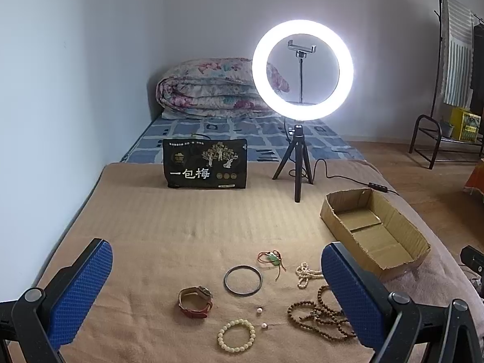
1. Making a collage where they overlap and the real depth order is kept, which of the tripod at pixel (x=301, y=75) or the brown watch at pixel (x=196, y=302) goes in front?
The brown watch.
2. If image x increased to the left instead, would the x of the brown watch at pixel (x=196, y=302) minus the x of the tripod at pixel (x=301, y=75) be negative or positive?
Positive.
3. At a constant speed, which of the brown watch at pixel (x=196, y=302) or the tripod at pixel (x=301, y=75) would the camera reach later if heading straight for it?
The tripod.
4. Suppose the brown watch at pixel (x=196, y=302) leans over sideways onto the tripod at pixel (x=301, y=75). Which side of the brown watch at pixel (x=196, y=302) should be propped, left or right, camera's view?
Right.
